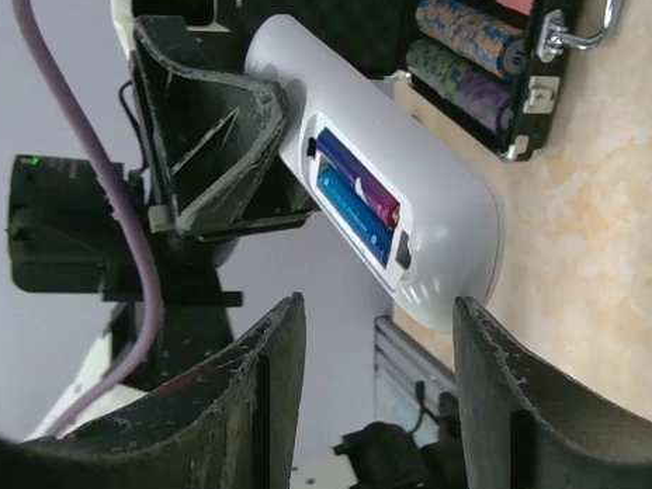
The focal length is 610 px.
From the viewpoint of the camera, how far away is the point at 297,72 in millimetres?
199

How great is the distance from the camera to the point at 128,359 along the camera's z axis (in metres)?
0.361

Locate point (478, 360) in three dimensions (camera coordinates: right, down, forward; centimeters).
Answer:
(2.7, 2.0, 10.4)

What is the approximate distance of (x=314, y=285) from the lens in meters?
0.836

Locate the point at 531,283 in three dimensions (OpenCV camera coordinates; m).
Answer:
(0.177, 0.033, 0.505)

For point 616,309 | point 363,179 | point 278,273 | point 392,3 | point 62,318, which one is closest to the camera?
point 363,179

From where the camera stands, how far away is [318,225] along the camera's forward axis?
2.675 feet

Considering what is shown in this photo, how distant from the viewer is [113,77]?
2.298 ft

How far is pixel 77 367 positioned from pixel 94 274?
1.562 ft

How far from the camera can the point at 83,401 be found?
38.3cm

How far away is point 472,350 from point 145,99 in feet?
0.703

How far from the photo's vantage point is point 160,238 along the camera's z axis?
13.38 inches

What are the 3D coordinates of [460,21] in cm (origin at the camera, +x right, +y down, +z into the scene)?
(11.3, -18.7, 49.3)

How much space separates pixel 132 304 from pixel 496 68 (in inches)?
12.07

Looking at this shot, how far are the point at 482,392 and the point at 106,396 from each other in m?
0.326

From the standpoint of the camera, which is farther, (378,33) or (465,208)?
(378,33)

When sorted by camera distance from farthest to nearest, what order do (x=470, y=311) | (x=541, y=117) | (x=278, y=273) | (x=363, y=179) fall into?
(x=278, y=273) > (x=541, y=117) > (x=363, y=179) > (x=470, y=311)

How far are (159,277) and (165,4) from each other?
0.146m

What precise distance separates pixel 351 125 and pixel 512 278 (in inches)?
15.72

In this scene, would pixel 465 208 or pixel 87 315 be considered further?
pixel 87 315

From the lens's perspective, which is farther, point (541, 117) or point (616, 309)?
point (541, 117)

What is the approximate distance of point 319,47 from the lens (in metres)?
0.206

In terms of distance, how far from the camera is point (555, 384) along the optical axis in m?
0.089
